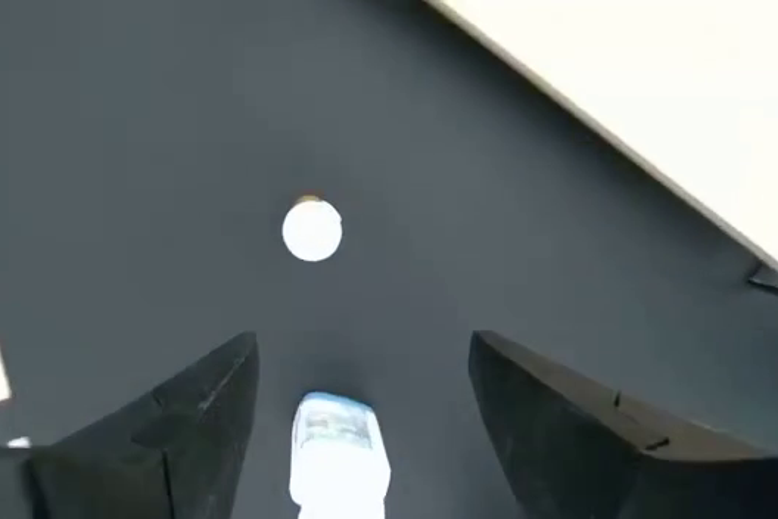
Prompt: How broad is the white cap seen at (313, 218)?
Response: ~3 centimetres

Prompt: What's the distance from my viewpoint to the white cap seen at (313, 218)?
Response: ~22 centimetres

